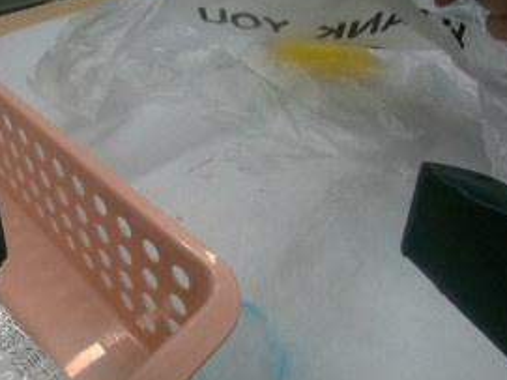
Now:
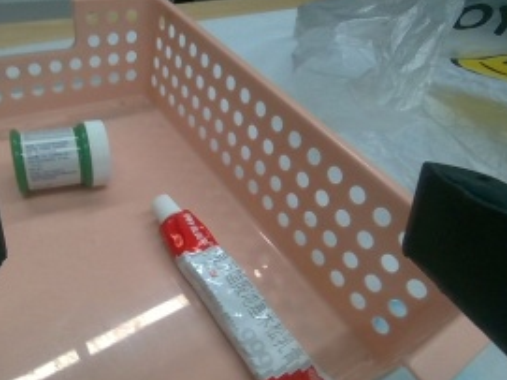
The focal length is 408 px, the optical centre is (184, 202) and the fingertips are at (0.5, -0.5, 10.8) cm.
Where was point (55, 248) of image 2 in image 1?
out of view
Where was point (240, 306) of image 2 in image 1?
[7, 366]
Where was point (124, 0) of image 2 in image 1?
out of view
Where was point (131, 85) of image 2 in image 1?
out of view
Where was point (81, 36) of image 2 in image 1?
out of view
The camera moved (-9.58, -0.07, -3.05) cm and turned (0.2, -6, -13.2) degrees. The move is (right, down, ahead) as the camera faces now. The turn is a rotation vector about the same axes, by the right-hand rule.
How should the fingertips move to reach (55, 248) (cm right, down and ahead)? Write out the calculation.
Match in image 1: out of view, so can't triangulate
Depth by eye ~ 22.7 cm
Right of the camera = (x - centre x) * depth / focal length = (55 - 184) * 22.7 / 408 = -7.2 cm
Down from the camera = (y - centre y) * depth / focal length = (248 - 202) * 22.7 / 408 = 2.6 cm
Offset = (right, down, depth) - fingertips = (-7.2, 2.6, 22.7) - (0.5, -0.5, 10.8) = (-7.7, 3.1, 11.9) cm
Would the fingertips close on that exact spot? no
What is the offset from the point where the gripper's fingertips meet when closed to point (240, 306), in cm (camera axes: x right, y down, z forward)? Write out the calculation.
Match in image 1: (7, 366)
Lens distortion: small
Corrected for the turn = (7, 366) rotated by (-0.2, 6, 13.2) degrees = (24, 322)
Parallax in x = 24 - 240 = -216 px
Pixels from centre = 24 - 184 = -160 px
Depth = (focal length * move right - pixels from centre * move ahead) / parallax = (408 * (-9.58) - (-160) * (-3.05)) / (-216) = (-3908.64 - 488) / (-216) = -4396.64 / (-216) = 20.4 cm
Right of the camera = (x - centre x) * depth / focal length = (240 - 184) * 20.4 / 408 = 2.8 cm
Down from the camera = (y - centre y) * depth / focal length = (306 - 202) * 20.4 / 408 = 5.2 cm
Offset = (right, down, depth) - fingertips = (2.8, 5.2, 20.4) - (0.5, -0.5, 10.8) = (2.3, 5.7, 9.6) cm
Would the fingertips close on that exact spot? no
